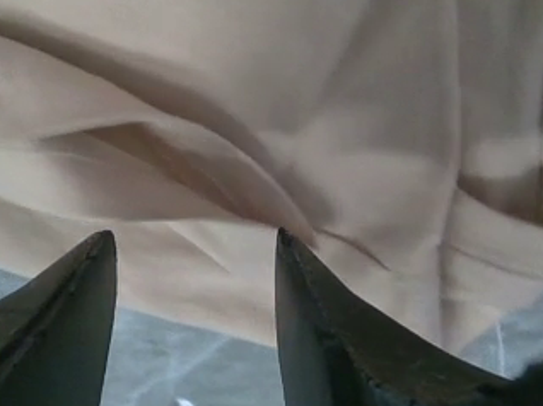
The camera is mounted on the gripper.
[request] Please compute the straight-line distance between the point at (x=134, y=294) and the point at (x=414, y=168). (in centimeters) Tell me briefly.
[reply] About 9.2 centimetres apart.
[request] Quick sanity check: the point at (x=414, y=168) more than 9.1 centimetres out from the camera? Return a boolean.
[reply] True
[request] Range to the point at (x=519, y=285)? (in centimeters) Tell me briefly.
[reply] Approximately 17.7 centimetres.
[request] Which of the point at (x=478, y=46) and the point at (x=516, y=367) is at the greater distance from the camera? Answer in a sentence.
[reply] That's the point at (x=516, y=367).
